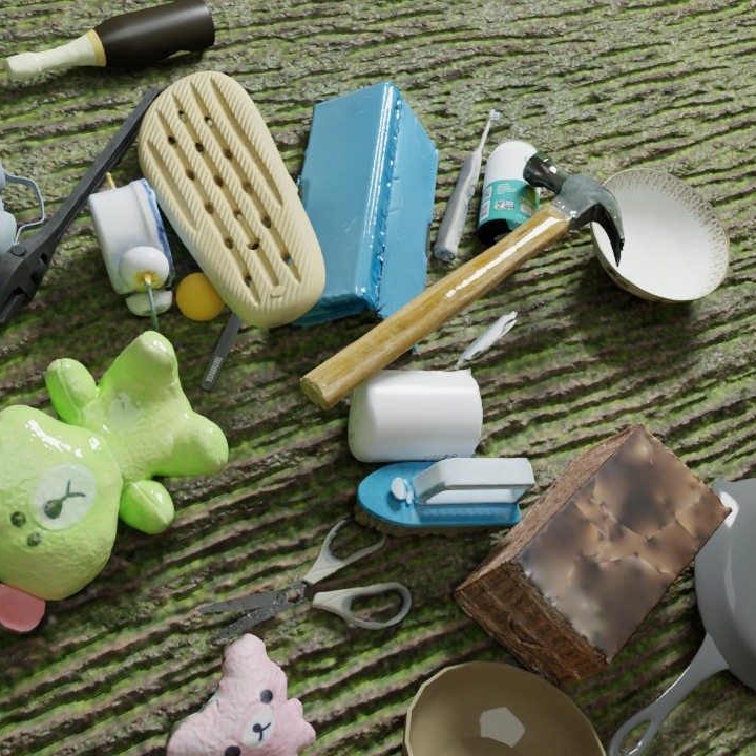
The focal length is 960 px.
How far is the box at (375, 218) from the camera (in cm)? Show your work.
Edge pixels: (390, 82), (381, 319)
Real size across the view: about 21.6 cm
Size in pixels = sqrt((390 - 381)^2 + (319 - 82)^2) = 237 px
Distance from the camera = focal length * real size / size in pixels = 960 * 21.6 / 237 = 87.5 cm
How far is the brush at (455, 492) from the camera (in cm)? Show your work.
Edge pixels: (356, 492), (531, 487)
Real size across the view: about 13.9 cm
Size in pixels = sqrt((531 - 356)^2 + (492 - 487)^2) = 175 px
Distance from the camera = focal length * real size / size in pixels = 960 * 13.9 / 175 = 76.3 cm
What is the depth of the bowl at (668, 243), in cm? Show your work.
Edge pixels: (592, 236), (728, 237)
Real size across the view: about 13.3 cm
Size in pixels = sqrt((728 - 592)^2 + (237 - 236)^2) = 136 px
Distance from the camera = focal length * real size / size in pixels = 960 * 13.3 / 136 = 93.9 cm
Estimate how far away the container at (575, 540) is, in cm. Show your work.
Edge pixels: (681, 462), (510, 652)
Real size across the view: about 20.5 cm
Size in pixels = sqrt((681 - 510)^2 + (652 - 462)^2) = 256 px
Distance from the camera = focal length * real size / size in pixels = 960 * 20.5 / 256 = 76.9 cm
